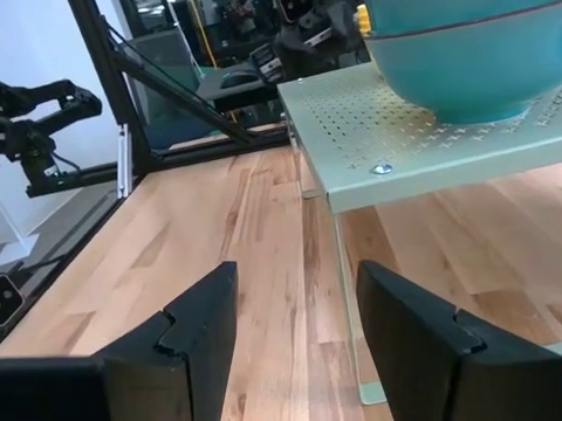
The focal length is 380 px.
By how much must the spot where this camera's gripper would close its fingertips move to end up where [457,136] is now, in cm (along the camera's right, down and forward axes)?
(8.6, -5.8, 9.4)

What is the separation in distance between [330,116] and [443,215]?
203 mm

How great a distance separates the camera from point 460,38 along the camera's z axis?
0.536 ft

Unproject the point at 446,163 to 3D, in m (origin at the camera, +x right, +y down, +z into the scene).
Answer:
(0.076, -0.022, 0.177)

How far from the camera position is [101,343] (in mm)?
345

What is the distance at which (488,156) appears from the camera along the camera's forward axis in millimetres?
174

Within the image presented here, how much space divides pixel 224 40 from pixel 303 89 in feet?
10.770

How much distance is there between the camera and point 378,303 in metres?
0.089

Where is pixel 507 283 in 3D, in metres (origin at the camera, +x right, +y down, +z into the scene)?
(0.181, 0.059, 0.310)

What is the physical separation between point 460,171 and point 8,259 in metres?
3.230

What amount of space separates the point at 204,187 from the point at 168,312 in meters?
0.585

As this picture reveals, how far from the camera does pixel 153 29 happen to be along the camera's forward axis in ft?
10.146

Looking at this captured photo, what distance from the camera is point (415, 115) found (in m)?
0.250

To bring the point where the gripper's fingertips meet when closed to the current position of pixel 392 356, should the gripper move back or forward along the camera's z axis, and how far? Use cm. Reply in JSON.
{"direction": "back", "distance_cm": 2.6}

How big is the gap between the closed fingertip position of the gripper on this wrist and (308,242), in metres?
0.317

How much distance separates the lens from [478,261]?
341 millimetres

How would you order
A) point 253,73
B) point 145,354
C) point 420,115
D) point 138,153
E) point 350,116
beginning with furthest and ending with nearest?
1. point 253,73
2. point 138,153
3. point 350,116
4. point 420,115
5. point 145,354

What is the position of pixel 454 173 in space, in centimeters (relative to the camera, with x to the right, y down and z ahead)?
(7.9, -1.7, 17.5)

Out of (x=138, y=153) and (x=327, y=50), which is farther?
(x=138, y=153)

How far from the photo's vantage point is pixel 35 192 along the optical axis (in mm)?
824

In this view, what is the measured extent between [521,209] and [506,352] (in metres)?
0.399

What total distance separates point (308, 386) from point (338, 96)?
0.788 ft

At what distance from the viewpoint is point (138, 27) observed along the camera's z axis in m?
3.263

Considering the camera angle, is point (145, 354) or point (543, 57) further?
point (543, 57)

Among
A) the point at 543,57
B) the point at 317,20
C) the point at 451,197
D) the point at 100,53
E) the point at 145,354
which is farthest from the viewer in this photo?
the point at 100,53

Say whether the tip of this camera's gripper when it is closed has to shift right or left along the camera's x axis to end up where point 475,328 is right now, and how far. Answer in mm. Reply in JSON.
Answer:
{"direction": "right", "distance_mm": 28}

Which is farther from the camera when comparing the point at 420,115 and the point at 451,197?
the point at 451,197
